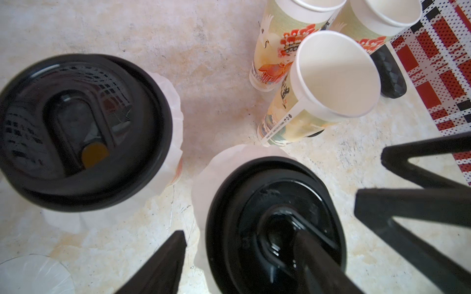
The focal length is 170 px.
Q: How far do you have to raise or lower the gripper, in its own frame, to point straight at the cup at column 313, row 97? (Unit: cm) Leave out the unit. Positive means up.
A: 6
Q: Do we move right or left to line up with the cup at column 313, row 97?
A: right
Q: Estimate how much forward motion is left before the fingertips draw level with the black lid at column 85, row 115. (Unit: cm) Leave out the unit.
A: 2
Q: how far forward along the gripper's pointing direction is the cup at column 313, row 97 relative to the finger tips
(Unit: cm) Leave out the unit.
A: 8
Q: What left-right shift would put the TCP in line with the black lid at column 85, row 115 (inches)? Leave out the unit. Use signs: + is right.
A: -3
